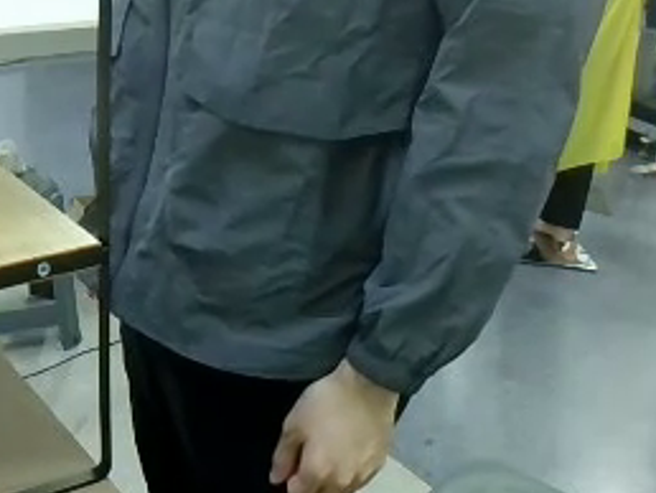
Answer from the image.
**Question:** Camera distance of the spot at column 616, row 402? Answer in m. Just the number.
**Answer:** 2.400

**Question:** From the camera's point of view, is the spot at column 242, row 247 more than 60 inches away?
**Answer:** No

